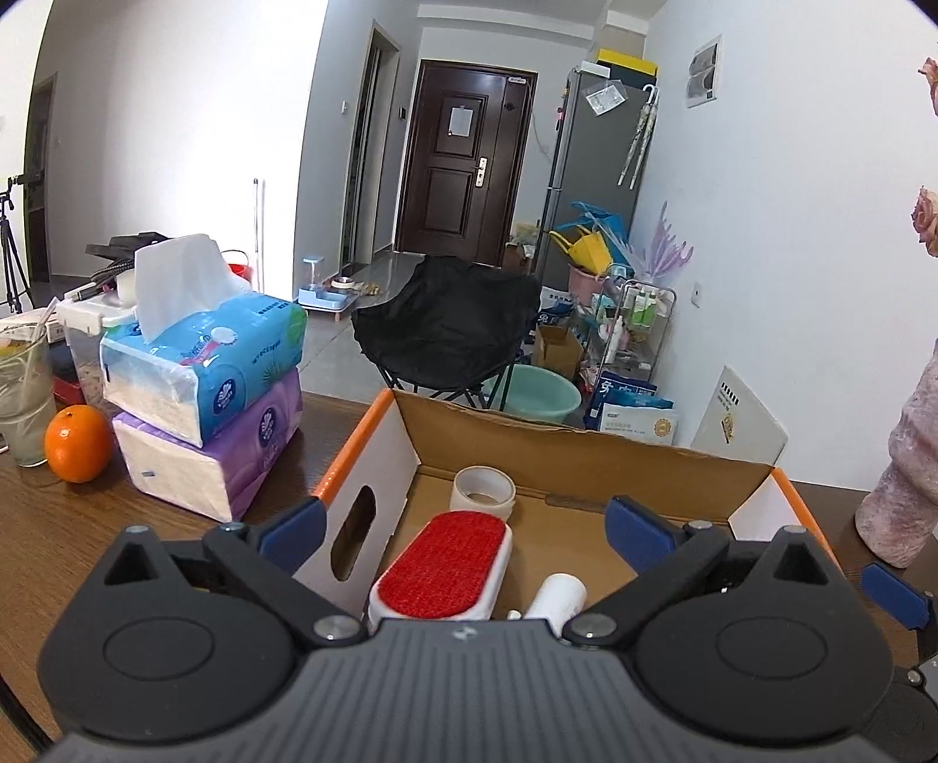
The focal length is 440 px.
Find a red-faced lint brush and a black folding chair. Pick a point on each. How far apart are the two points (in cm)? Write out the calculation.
Red-faced lint brush: at (445, 566), depth ≈ 20.5 cm
Black folding chair: at (445, 323), depth ≈ 154.3 cm
Gap across the image ≈ 33.3 cm
Depth gap = 154.3 − 20.5 = 133.8 cm
Distance = √(gap across the image² + depth gap²) = √(33.3² + 133.8²) = 137.9 cm
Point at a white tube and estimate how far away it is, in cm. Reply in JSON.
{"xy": [557, 596], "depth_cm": 22.4}
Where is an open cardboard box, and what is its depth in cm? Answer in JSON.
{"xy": [527, 445], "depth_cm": 32.1}
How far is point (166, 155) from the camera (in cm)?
205.7
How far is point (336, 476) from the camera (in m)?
0.224
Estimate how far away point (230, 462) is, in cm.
24.7
